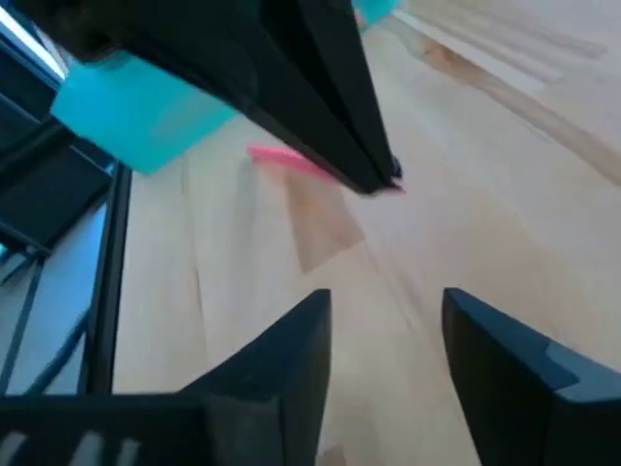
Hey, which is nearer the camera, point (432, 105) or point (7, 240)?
point (432, 105)
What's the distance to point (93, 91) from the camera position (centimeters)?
27.9
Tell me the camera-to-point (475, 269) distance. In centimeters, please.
13.7
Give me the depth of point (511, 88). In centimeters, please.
18.3
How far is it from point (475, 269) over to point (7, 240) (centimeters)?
271.1
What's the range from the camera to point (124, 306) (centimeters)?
22.9
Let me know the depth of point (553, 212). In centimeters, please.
13.5
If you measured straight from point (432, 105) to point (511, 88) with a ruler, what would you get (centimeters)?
3.7
